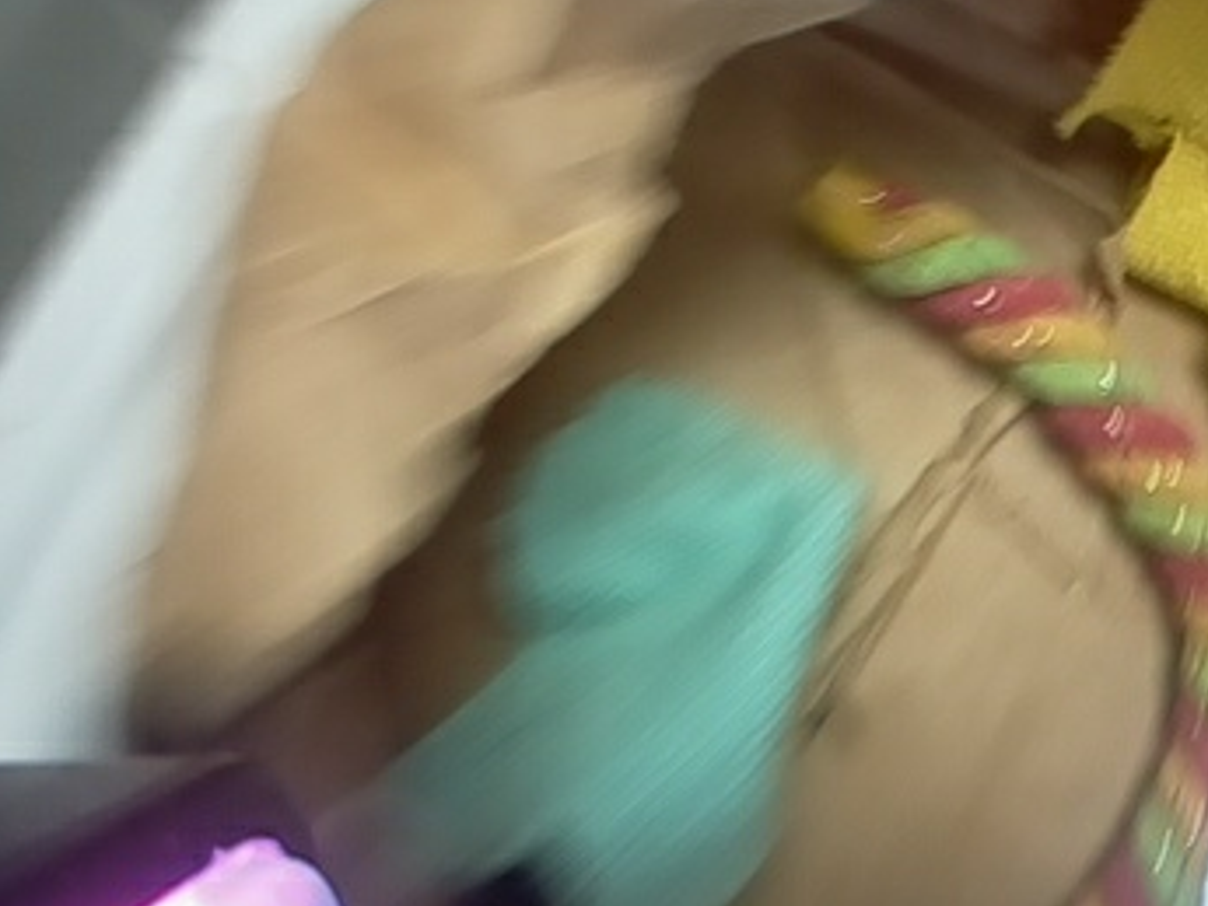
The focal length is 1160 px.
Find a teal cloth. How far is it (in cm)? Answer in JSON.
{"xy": [646, 655], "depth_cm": 16.9}
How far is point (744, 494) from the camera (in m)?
0.18
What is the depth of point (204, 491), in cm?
10.2
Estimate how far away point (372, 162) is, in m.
0.12
